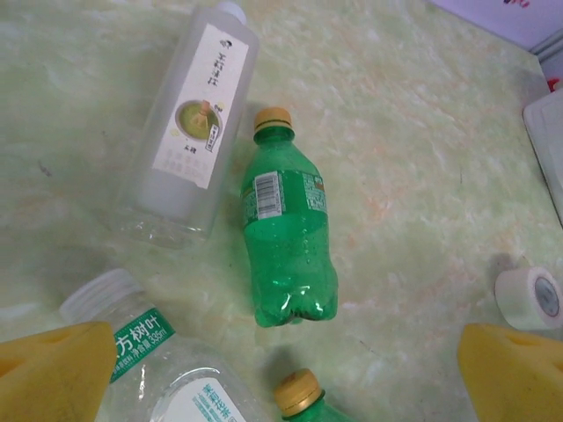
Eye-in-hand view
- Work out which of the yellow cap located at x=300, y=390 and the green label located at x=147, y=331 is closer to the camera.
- the green label
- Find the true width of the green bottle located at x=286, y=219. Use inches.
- 2.2 inches
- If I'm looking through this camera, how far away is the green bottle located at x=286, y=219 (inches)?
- 8.7 inches
